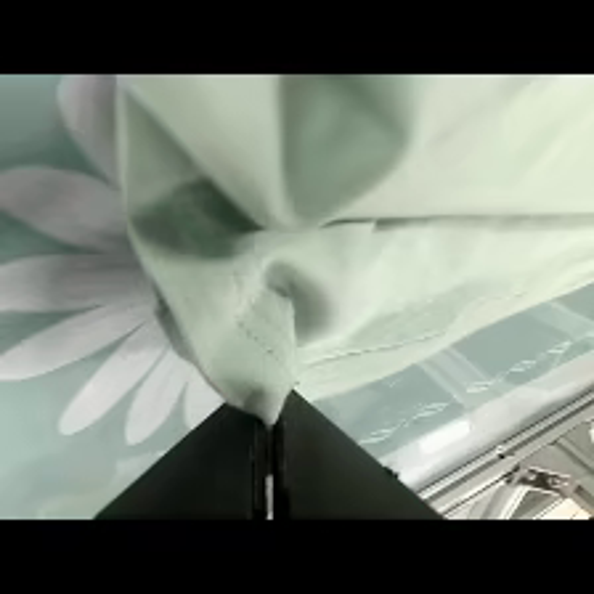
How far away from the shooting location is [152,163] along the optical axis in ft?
0.416

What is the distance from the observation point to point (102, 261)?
0.136 m

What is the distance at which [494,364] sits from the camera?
1.024 ft

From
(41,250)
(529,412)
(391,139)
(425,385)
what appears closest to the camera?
(41,250)

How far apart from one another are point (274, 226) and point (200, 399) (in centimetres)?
6.1

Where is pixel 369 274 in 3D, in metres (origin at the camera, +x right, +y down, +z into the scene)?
(0.028, -0.010, 0.189)

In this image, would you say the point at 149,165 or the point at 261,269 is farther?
the point at 261,269

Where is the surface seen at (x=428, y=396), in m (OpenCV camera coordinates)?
(0.069, 0.040, 0.289)

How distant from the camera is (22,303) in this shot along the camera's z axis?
131 mm

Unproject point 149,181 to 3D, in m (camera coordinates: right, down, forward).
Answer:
(-0.026, -0.026, 0.130)

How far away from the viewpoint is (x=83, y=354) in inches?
5.89

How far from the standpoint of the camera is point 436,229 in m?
0.205

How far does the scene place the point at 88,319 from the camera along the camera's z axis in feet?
0.473

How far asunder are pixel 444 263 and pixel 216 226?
0.098 meters

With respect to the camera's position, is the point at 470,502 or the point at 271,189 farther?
the point at 470,502

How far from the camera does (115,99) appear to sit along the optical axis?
4.53 inches

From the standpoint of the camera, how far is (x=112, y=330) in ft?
0.493

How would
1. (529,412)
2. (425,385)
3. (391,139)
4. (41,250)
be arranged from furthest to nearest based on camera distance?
(529,412)
(425,385)
(391,139)
(41,250)

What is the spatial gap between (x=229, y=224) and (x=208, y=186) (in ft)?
0.048

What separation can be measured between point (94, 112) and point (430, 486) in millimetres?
308

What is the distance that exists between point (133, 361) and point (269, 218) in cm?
5.0
